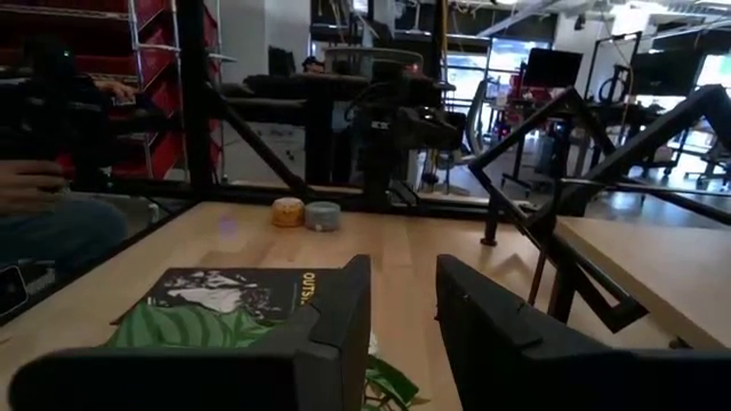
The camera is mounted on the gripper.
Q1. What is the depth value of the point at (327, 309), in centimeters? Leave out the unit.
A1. 7.1

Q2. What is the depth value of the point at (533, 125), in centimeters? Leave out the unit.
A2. 58.3

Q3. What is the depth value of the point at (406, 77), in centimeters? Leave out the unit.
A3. 59.5

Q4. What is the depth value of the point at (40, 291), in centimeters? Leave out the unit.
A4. 41.7

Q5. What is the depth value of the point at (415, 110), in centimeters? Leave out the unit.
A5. 57.7

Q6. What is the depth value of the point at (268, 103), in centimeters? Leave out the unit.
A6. 114.2

